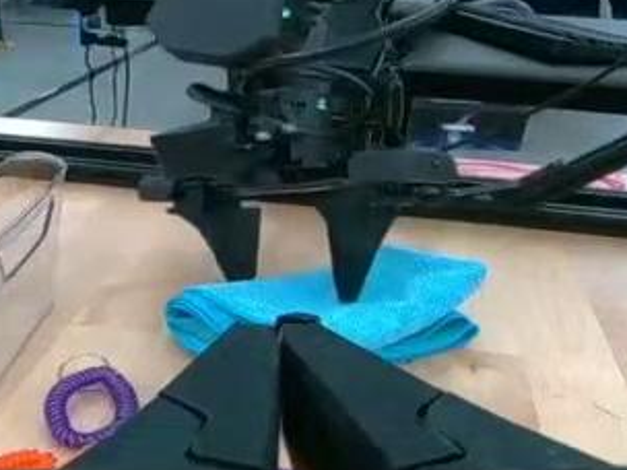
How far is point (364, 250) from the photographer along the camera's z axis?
1.205 ft

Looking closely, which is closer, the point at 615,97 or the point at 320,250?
the point at 320,250

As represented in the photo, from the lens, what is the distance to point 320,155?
1.145 feet

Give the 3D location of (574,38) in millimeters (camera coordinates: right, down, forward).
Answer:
(293, -226, 829)

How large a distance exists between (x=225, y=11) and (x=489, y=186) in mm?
308

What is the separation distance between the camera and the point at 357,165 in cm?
34.7

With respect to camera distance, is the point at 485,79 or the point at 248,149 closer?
the point at 248,149

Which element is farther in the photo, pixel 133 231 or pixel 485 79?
pixel 485 79

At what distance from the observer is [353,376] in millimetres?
80

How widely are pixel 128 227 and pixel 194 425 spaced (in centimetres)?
43.6

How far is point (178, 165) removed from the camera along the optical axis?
354mm

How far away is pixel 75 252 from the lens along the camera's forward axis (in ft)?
1.439

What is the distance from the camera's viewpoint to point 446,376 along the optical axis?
357 millimetres

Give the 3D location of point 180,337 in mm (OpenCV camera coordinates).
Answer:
(-73, 56, 360)

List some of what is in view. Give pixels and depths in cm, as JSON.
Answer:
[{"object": "cloth", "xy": [399, 295], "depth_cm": 38.7}]

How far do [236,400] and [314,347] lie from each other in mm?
21

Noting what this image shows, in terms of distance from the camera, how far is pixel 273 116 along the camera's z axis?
34.7cm

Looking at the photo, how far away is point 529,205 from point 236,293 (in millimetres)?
285
